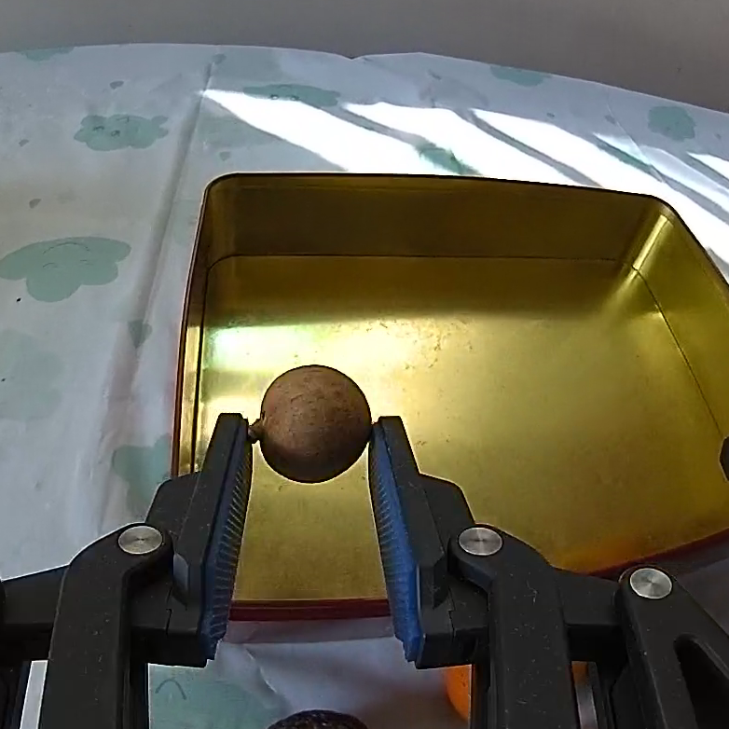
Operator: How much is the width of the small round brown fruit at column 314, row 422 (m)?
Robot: 0.023
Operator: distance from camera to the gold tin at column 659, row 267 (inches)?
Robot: 10.5
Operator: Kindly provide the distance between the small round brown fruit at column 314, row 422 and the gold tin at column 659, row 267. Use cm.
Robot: 24.6
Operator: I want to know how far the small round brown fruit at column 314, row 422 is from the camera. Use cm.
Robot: 11.2
